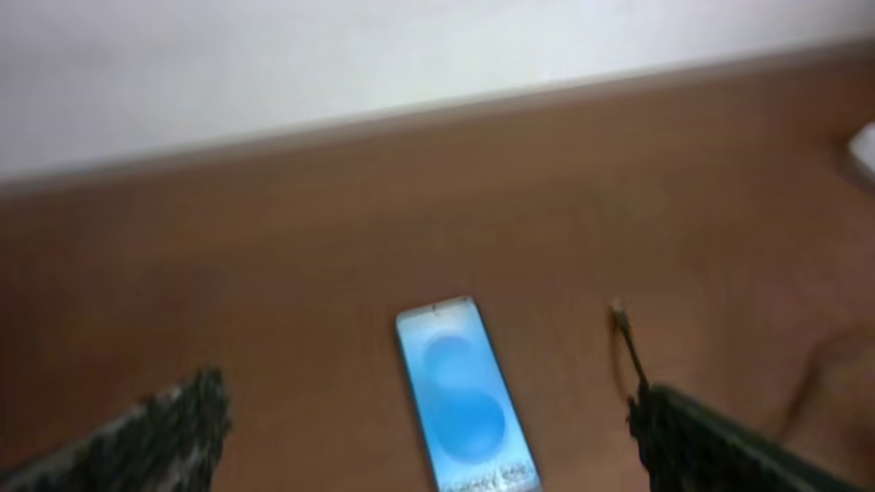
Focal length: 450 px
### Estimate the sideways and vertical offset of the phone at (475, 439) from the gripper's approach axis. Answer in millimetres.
Right: 29 mm / down: 210 mm

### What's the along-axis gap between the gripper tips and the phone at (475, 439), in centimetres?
16.9 cm

